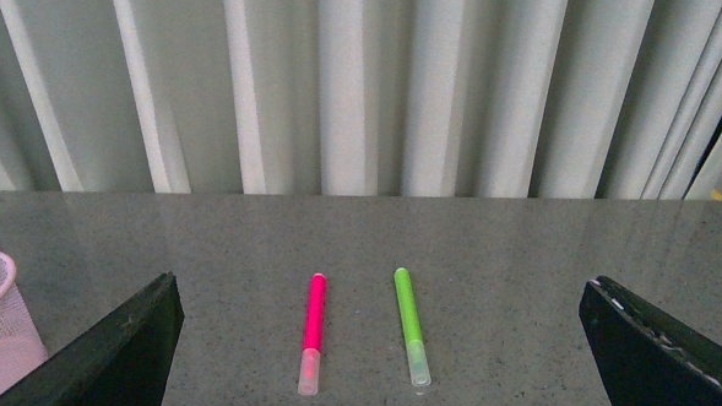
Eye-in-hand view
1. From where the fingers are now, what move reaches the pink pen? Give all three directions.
left 25 mm, down 259 mm, forward 239 mm
